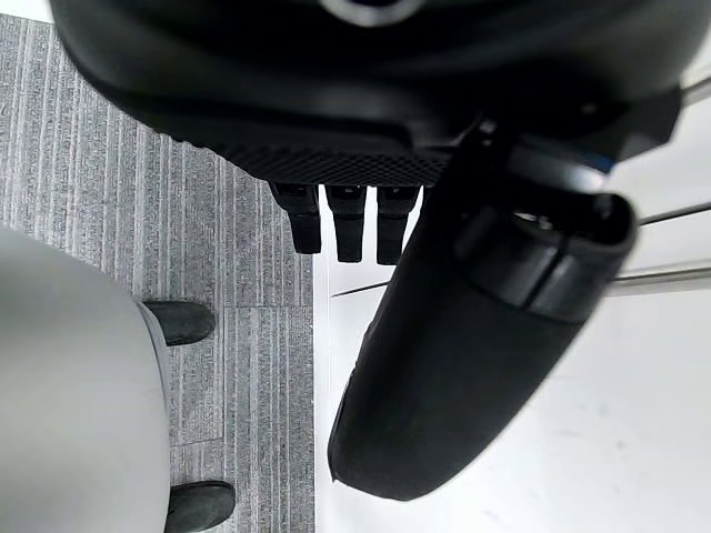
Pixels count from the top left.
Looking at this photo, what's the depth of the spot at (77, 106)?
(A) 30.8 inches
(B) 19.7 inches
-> B
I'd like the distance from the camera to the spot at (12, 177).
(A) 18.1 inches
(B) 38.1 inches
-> A
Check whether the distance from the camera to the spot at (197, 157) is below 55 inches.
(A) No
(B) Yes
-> B
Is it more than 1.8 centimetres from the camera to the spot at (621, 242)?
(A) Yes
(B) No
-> A
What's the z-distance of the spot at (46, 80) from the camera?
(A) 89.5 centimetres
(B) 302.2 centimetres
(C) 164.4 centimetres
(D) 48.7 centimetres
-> D
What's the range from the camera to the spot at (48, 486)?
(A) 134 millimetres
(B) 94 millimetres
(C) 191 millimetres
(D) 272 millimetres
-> A
